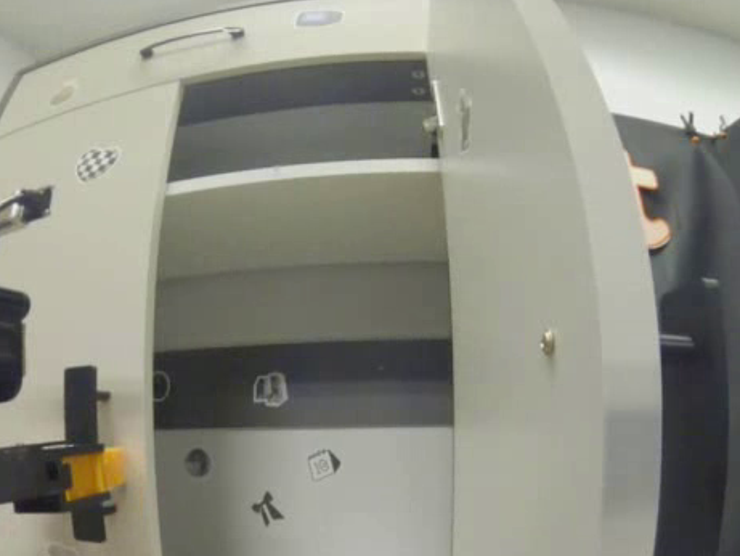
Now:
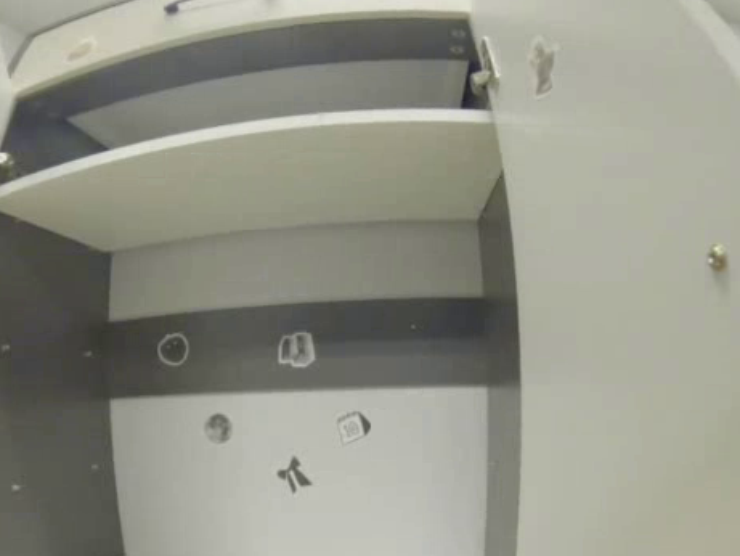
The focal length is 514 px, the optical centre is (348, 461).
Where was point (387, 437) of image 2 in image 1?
[355, 475]
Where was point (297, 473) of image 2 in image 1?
[270, 507]
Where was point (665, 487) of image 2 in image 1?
[527, 540]
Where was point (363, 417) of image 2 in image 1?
[332, 455]
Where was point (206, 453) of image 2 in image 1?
[186, 487]
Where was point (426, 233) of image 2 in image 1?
[399, 275]
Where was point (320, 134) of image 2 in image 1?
[278, 187]
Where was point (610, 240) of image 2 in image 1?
[501, 301]
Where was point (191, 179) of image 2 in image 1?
[166, 228]
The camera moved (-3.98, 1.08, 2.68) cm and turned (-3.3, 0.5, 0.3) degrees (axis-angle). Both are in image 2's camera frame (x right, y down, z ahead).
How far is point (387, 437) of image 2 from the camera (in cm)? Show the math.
Same point in image 1: (355, 475)
Lens distortion: small
Without the rotation = (355, 475) rotated by (3.3, -0.5, -0.3) degrees = (351, 445)
Shift in x = 351 - 387 = -36 px
Pixels from centre = 351 - 348 = 3 px
Depth = (focal length * move right - pixels from centre * move ahead) / shift = (514 * (-3.98) - 3 * 2.68) / (-36) = (-2045.72 - 8.04) / (-36) = -2053.76 / (-36) = 57.0 cm
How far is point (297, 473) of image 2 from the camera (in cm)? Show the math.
Same point in image 1: (270, 507)
Lens distortion: small
Without the rotation = (270, 507) rotated by (3.3, -0.5, -0.3) degrees = (266, 478)
Shift in x = 266 - 297 = -31 px
Pixels from centre = 266 - 348 = -82 px
Depth = (focal length * move right - pixels from centre * move ahead) / shift = (514 * (-3.98) - (-82) * 2.68) / (-31) = (-2045.72 - (-219.76)) / (-31) = -1825.96 / (-31) = 58.9 cm
